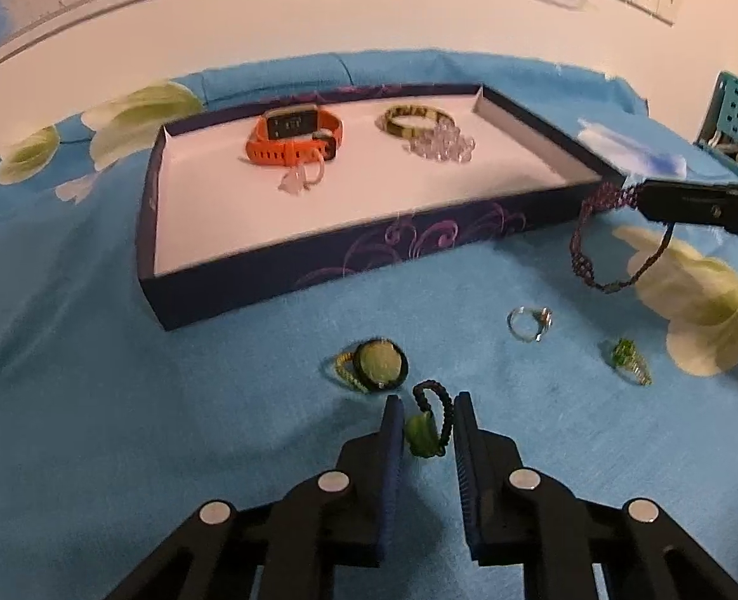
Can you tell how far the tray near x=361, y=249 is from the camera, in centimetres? approx. 18 centimetres
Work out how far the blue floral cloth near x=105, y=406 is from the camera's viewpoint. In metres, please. approx. 0.13 metres
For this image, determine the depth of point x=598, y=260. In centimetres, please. approx. 20 centimetres
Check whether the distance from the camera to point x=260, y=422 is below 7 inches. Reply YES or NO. YES
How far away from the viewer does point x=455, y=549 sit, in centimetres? approx. 10 centimetres
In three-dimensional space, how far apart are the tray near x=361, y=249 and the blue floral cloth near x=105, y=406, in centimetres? approx. 13 centimetres
